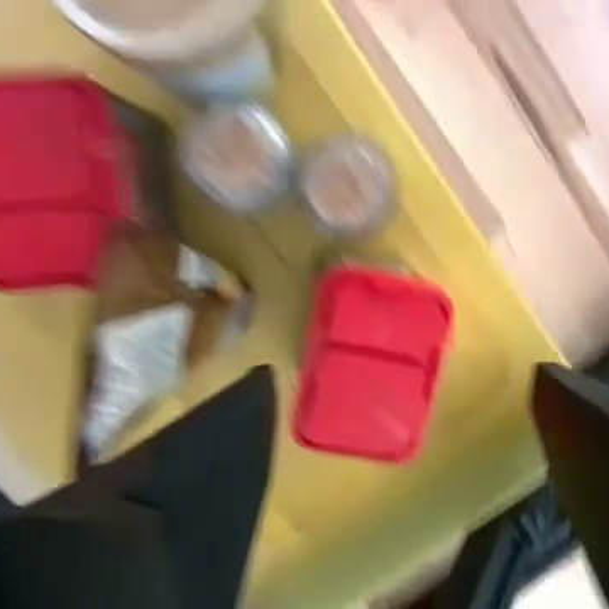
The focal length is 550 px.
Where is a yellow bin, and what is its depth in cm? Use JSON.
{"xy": [362, 518], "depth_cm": 28.7}
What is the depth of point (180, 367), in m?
0.210
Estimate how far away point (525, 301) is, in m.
0.273
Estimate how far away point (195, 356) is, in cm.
22.6
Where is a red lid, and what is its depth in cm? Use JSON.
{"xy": [381, 313], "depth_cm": 18.1}
